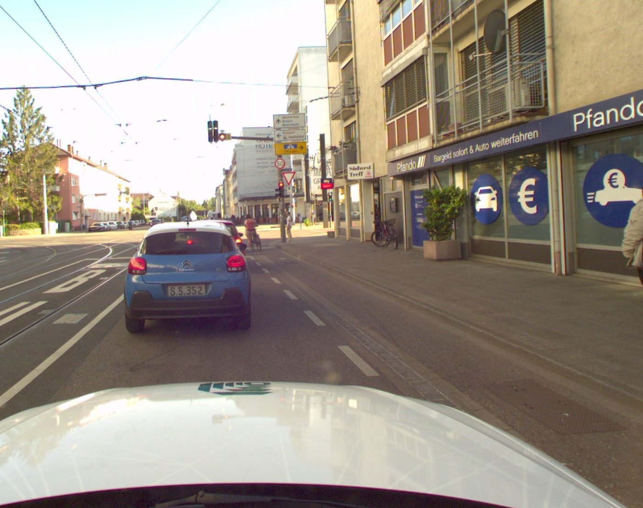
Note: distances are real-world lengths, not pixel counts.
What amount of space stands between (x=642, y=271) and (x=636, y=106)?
10.6ft

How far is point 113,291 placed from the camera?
877 centimetres

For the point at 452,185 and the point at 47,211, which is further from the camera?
the point at 47,211

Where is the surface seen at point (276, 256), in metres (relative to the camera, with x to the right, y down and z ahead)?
(-1.85, 0.06, 17.11)

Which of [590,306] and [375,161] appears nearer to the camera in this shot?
[590,306]

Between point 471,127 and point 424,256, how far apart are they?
11.5ft

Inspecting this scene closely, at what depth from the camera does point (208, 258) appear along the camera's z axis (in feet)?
18.5

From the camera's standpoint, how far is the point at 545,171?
31.4 feet

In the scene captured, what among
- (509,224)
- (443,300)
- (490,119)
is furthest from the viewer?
(509,224)

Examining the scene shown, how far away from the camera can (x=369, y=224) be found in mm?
19625

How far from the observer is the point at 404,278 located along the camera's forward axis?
9624 millimetres

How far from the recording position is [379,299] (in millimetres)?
8236

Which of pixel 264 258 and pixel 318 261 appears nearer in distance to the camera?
pixel 318 261

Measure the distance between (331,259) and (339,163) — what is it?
7.91 m

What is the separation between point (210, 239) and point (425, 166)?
8745 millimetres

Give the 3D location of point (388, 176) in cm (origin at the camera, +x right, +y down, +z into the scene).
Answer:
(209, -262, 1556)

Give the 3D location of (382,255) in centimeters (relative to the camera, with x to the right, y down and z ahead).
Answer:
(171, -1, 1423)

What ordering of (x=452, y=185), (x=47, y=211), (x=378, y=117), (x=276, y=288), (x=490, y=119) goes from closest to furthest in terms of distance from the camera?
(x=276, y=288), (x=490, y=119), (x=452, y=185), (x=378, y=117), (x=47, y=211)

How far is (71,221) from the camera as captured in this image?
6213 centimetres

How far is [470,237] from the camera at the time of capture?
40.8 ft

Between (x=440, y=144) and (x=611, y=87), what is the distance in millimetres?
4298

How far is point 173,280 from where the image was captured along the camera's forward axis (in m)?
5.44

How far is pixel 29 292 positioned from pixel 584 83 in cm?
1135
